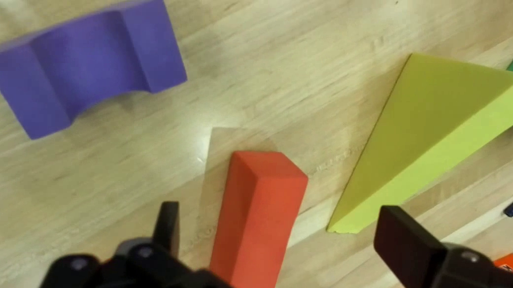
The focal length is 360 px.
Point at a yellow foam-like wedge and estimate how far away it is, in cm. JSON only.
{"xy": [422, 127], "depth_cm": 23.4}
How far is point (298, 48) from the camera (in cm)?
21.9
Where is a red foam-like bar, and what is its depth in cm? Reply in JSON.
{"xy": [260, 222], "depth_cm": 22.0}
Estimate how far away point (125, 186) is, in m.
0.224
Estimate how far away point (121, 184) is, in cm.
22.2
